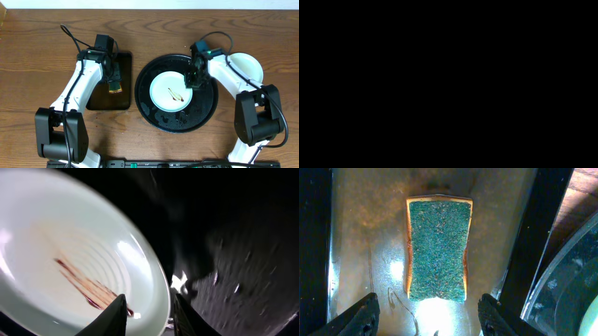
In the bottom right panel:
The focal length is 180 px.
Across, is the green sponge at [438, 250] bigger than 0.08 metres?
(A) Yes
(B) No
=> (B) No
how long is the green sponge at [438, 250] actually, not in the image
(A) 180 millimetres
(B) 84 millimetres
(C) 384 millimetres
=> (B) 84 millimetres
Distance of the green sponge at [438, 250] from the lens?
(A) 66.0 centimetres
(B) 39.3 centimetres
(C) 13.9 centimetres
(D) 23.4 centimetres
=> (C) 13.9 centimetres
